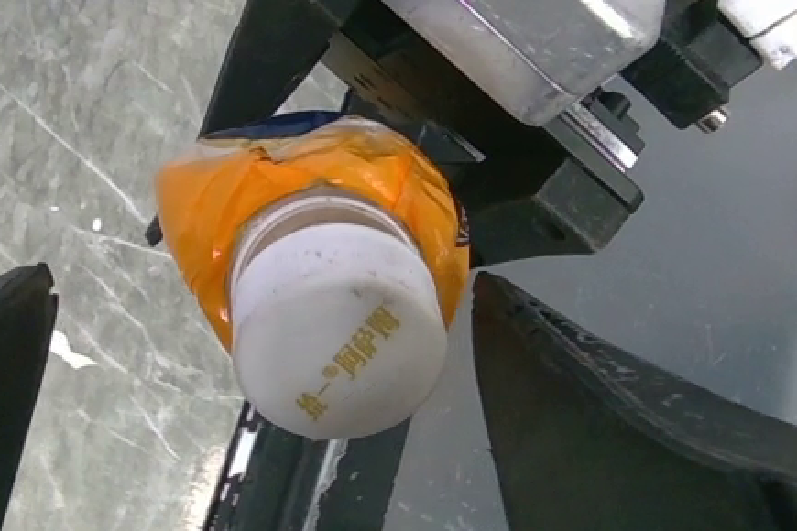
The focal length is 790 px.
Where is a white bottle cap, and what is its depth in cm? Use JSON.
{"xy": [336, 304], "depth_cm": 11.4}
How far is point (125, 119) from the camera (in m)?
0.54
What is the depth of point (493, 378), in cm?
13.1
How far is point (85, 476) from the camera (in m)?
0.49
